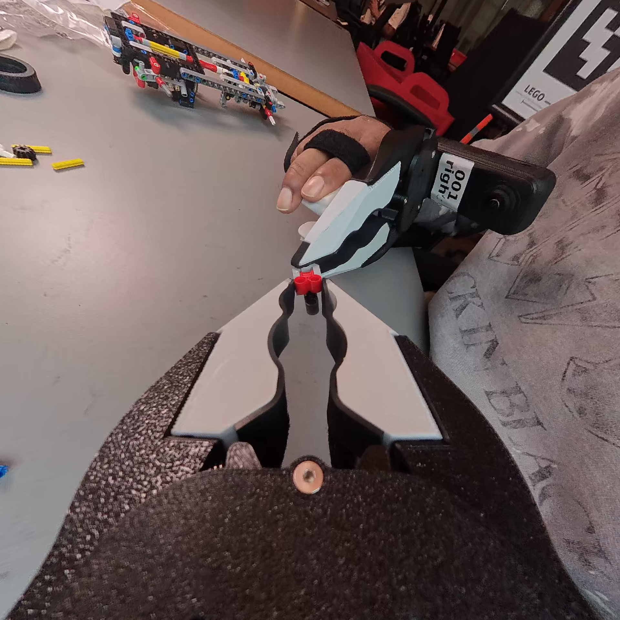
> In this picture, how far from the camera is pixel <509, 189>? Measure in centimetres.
approx. 17.8 centimetres
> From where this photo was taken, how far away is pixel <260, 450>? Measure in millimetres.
approx. 165 millimetres
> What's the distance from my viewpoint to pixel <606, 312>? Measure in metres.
approx. 0.167 metres
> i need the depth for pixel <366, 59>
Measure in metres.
approx. 0.898 metres
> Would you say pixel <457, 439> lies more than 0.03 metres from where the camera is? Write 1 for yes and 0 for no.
1
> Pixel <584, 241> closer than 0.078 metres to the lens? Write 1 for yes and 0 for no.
0
